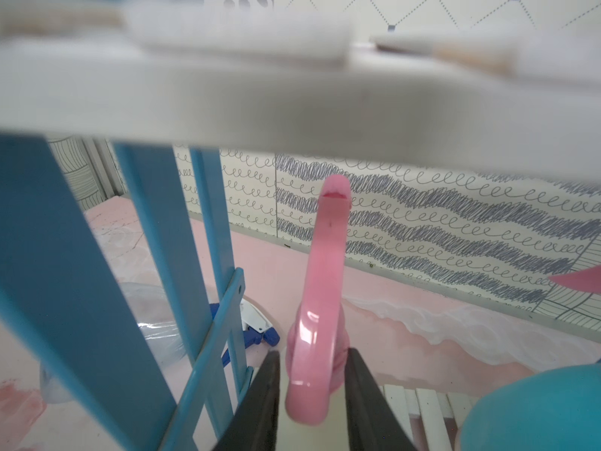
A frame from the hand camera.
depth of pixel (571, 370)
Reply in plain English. Estimated at 0.138 m.
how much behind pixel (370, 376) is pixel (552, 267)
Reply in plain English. 0.238 m more distance.
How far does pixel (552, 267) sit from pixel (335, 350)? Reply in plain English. About 0.388 m apart.
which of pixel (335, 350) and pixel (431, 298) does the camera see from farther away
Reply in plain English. Looks like pixel (431, 298).
